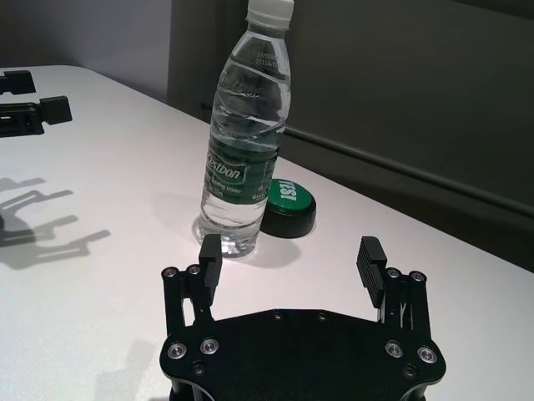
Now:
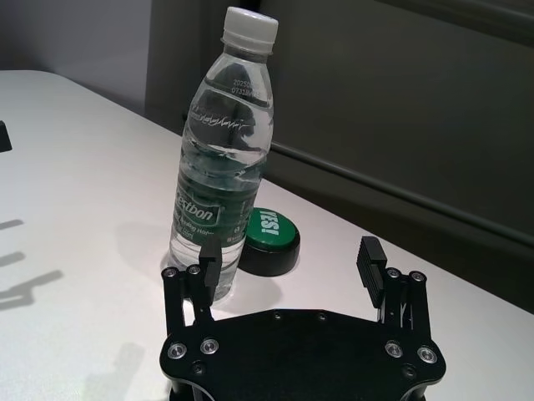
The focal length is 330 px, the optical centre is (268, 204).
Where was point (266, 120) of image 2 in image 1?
[284, 91]
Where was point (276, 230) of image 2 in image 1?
[294, 197]
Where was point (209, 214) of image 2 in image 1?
[237, 173]
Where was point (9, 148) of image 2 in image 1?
[70, 119]
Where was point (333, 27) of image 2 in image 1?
[344, 13]
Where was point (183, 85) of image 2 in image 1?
[201, 75]
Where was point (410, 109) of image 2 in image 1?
[422, 90]
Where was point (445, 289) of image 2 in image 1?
[453, 253]
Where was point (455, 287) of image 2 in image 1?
[464, 252]
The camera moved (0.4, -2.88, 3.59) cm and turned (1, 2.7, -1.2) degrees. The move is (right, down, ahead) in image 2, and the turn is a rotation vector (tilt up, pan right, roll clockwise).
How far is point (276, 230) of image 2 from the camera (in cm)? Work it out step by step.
In image 1: (294, 197)
Lens distortion: small
Without the rotation = (294, 197) rotated by (-1, -2.7, 1.2) degrees = (278, 203)
Parallax in y = 203 − 230 = -27 px
Pixels from centre = 203 − 204 = -1 px
Depth = (focal length × move down − pixels from centre × move ahead) ÷ parallax = (330 × (-2.88) − (-1) × 3.59) ÷ (-27) = (-950.4 − (-3.59)) ÷ (-27) = -946.81 ÷ (-27) = 35.1 cm
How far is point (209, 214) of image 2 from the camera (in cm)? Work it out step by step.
In image 1: (237, 173)
Lens distortion: small
Without the rotation = (237, 173) rotated by (-1, -2.7, 1.2) degrees = (222, 178)
Parallax in y = 178 − 214 = -36 px
Pixels from centre = 178 − 204 = -26 px
Depth = (focal length × move down − pixels from centre × move ahead) ÷ parallax = (330 × (-2.88) − (-26) × 3.59) ÷ (-36) = (-950.4 − (-93.34)) ÷ (-36) = -857.06 ÷ (-36) = 23.8 cm
